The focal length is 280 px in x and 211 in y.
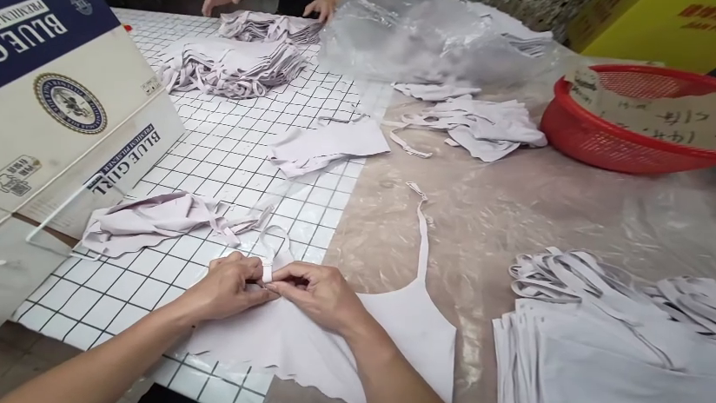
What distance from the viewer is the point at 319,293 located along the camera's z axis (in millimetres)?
298

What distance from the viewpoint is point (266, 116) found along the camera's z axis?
0.588 m

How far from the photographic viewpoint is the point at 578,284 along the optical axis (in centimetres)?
38.8

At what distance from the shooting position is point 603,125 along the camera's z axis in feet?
1.822

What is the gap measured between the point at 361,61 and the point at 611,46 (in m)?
1.159

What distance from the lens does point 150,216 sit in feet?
1.170

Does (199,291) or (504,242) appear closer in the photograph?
(199,291)

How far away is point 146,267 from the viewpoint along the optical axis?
0.319 m

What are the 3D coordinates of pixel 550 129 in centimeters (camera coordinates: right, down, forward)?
(33.0, -17.3, 65.4)

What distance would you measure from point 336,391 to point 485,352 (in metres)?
0.184

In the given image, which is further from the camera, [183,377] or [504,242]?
[504,242]

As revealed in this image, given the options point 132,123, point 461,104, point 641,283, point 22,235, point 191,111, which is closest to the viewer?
point 22,235

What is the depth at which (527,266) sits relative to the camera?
0.442 meters

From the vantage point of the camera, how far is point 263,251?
1.220 ft

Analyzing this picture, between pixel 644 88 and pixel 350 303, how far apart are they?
0.775 m

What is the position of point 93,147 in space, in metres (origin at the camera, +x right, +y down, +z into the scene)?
(-0.360, -0.103, 0.299)

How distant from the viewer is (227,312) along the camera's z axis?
264 millimetres

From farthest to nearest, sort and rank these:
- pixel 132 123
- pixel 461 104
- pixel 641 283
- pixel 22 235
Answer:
pixel 461 104
pixel 641 283
pixel 132 123
pixel 22 235

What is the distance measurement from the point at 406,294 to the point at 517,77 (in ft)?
2.291

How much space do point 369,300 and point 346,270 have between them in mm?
57

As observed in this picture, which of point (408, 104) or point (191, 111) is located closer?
point (191, 111)

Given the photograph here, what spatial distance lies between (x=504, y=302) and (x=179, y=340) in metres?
0.413

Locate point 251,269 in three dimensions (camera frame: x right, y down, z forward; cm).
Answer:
(-12.9, 11.0, 30.9)
